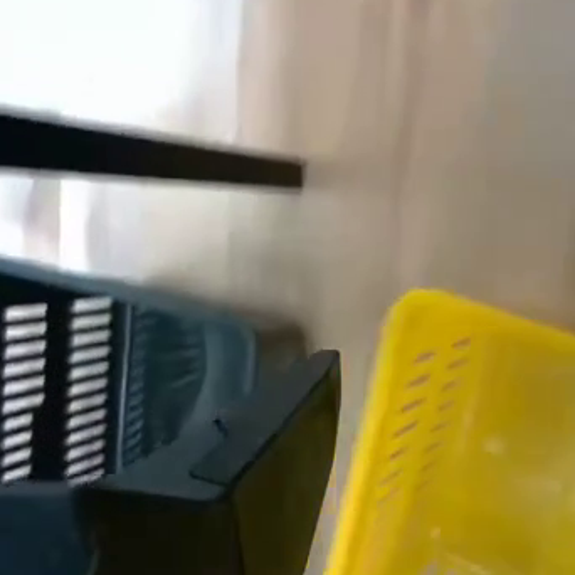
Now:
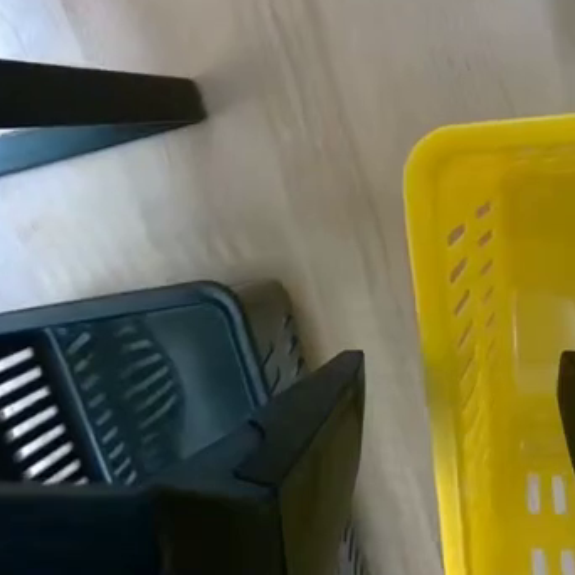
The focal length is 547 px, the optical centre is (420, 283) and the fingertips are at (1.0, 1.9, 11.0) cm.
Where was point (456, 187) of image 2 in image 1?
[430, 330]
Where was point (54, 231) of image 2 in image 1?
[164, 225]
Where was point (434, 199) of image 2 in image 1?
[408, 330]
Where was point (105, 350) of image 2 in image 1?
[160, 334]
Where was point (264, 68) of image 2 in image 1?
[353, 172]
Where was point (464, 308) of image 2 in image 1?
[413, 410]
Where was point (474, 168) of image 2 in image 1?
[454, 320]
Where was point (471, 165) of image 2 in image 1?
[448, 319]
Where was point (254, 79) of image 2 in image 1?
[344, 176]
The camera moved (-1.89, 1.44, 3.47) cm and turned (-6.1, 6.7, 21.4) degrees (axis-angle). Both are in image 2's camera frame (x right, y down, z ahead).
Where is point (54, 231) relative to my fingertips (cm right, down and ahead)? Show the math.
Same point in image 1: (164, 225)
Lens distortion: small
Corrected for the turn = (164, 225) rotated by (6.1, -6.7, -21.4) degrees = (65, 279)
Disparity in y = 279 - 231 = 48 px
Pixels from centre = 279 - 283 = -4 px
Depth = (focal length * move down - pixels from centre * move ahead) / disparity = (547 * 1.44 - (-4) * 3.47) / 48 = (787.68 - (-13.88)) / 48 = 801.56 / 48 = 16.7 cm
Right of the camera = (x - centre x) * depth / focal length = (54 - 420) * 16.7 / 547 = -11.2 cm
Down from the camera = (y - centre y) * depth / focal length = (231 - 283) * 16.7 / 547 = -1.6 cm
From the fingertips = (right, down, depth) - fingertips = (-11.2, -1.6, 16.7) - (1.0, 1.9, 11.0) = (-12.2, -3.5, 5.7) cm
Is that point where the fingertips would close? no
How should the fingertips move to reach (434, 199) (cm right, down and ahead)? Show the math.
Same point in image 1: (408, 330)
Lens distortion: small
Corrected for the turn = (408, 330) rotated by (6.1, -6.7, -21.4) degrees = (352, 286)
Disparity in y = 286 - 199 = 87 px
Pixels from centre = 286 - 283 = 3 px
Depth = (focal length * move down - pixels from centre * move ahead) / disparity = (547 * 1.44 - 3 * 3.47) / 87 = (787.68 - 10.41) / 87 = 777.27 / 87 = 8.9 cm
Right of the camera = (x - centre x) * depth / focal length = (434 - 420) * 8.9 / 547 = 0.2 cm
Down from the camera = (y - centre y) * depth / focal length = (199 - 283) * 8.9 / 547 = -1.4 cm
From the fingertips = (right, down, depth) - fingertips = (0.2, -1.4, 8.9) - (1.0, 1.9, 11.0) = (-0.8, -3.3, -2.1) cm
Is that point where the fingertips would close? no
